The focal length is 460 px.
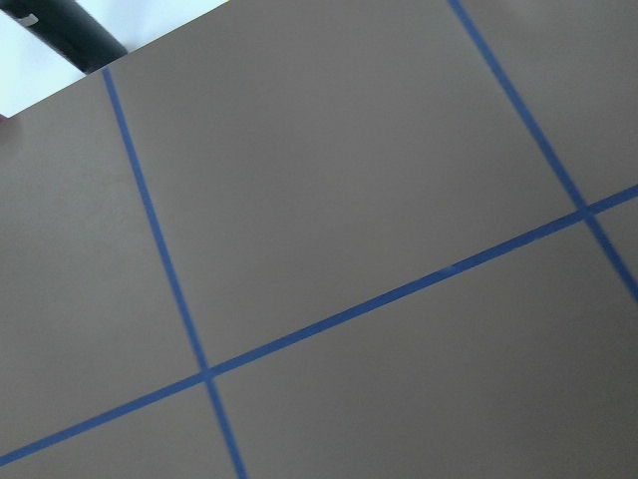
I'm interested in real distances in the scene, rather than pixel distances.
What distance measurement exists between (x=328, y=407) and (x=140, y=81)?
1.433 feet

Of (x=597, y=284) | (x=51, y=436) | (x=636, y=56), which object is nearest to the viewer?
(x=597, y=284)

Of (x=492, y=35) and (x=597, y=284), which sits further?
(x=492, y=35)

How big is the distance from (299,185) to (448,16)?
242 millimetres

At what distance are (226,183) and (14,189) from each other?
279 mm

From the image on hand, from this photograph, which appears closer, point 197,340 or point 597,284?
point 597,284

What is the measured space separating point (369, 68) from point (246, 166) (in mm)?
171

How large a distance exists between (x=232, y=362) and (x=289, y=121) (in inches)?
10.38

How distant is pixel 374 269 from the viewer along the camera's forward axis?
457mm

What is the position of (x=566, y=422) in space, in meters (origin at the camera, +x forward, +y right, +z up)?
(0.395, 0.211, -0.154)

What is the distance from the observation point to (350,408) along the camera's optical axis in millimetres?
434

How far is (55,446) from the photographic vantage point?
48.8 centimetres

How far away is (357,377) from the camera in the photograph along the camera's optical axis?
439 millimetres

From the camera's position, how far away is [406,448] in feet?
1.366

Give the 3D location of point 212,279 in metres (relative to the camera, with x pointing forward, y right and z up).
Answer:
(0.490, -0.113, -0.040)

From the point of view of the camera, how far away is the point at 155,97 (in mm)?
554

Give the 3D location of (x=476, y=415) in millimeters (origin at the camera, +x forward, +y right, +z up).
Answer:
(410, 138, -153)

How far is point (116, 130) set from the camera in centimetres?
55.5

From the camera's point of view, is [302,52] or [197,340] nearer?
[197,340]

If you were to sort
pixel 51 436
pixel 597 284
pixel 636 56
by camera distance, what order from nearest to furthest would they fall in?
pixel 597 284
pixel 636 56
pixel 51 436

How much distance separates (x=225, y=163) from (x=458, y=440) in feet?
1.191

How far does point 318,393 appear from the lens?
0.443 m

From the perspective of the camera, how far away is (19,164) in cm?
57.5
